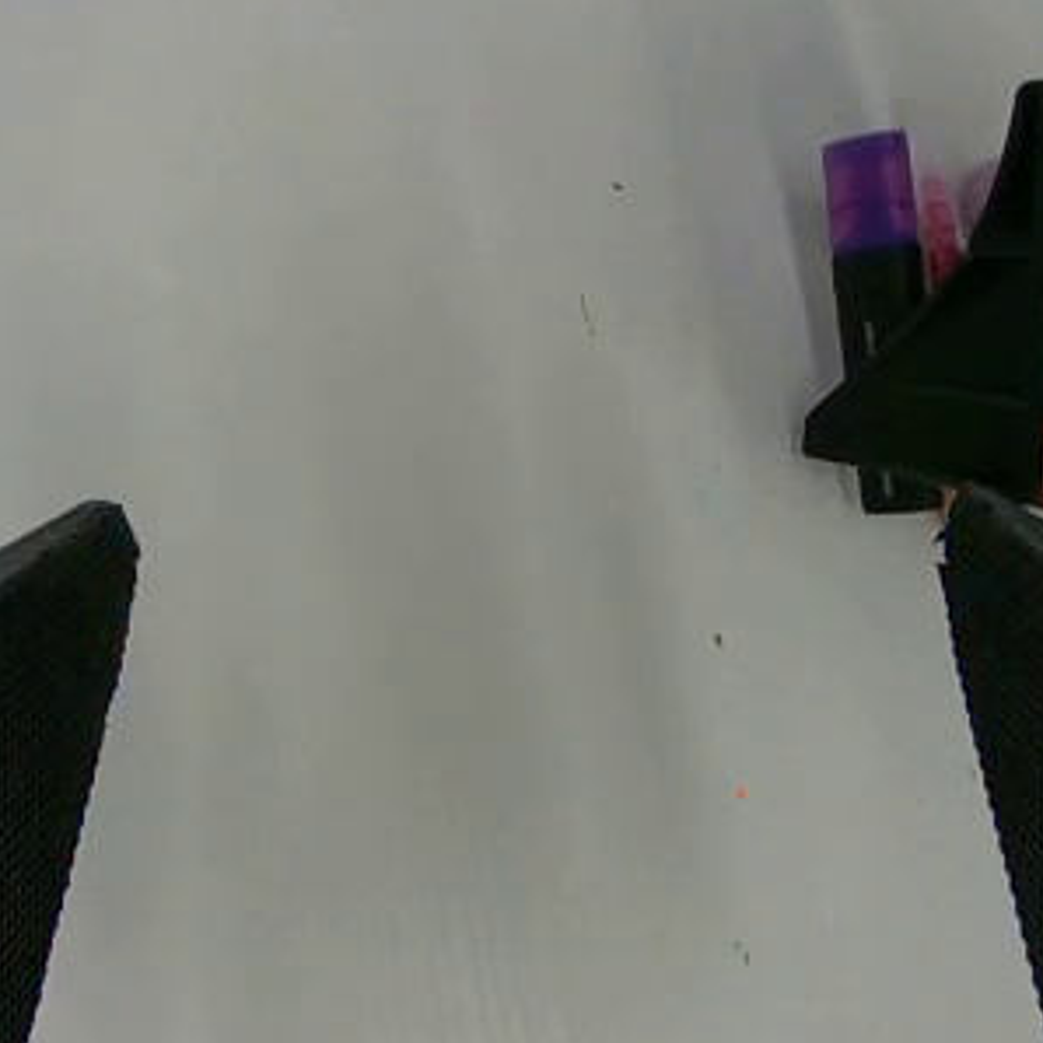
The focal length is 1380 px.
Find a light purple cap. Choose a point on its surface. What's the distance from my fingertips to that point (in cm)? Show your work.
Where the fingertips would meet: at (529, 528), depth ~ 14.9 cm
Light purple cap: at (869, 166), depth ~ 41.4 cm
Forward = object depth - fingertip depth = 41.4 - 14.9 = 26.5 cm
Right of the fingertips ~ 10.0 cm
Down from the fingertips ~ -7.6 cm
Total distance = sqrt(forward**2 + right**2 + down**2) = sqrt(26.5**2 + 10.0**2 + (-7.6)**2) = 29.3 cm
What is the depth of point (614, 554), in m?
0.369
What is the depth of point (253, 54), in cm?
39.0
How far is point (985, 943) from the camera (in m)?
0.363
